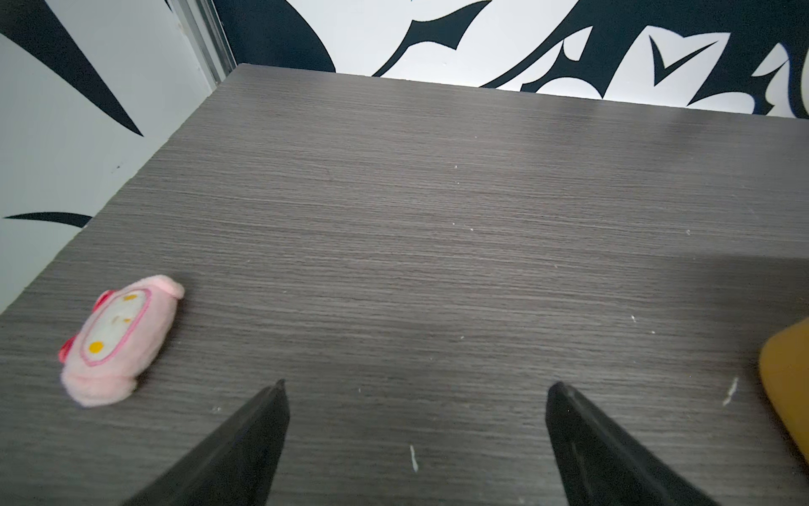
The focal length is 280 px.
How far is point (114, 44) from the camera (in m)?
0.289
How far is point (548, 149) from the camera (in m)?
0.307
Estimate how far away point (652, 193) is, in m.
0.271
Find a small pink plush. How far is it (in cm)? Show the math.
Position in the image: (118, 342)
Edge pixels: (88, 316), (153, 359)
Size in pixels = √((153 - 88)² + (359 - 316)²) = 78 px
True size ≈ 3.8 cm
Distance from the camera = focal length · true size / size in pixels = 280 · 3.8 / 78 = 13.6 cm
